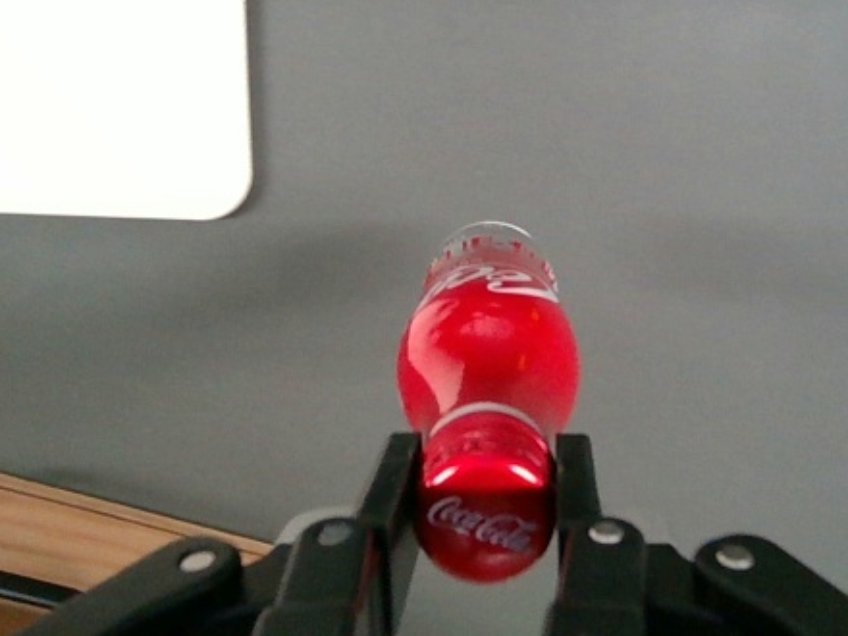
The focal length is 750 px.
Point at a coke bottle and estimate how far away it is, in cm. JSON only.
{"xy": [488, 369], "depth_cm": 16.6}
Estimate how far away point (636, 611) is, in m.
0.087
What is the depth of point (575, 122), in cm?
50.7
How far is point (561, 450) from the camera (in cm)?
13.8
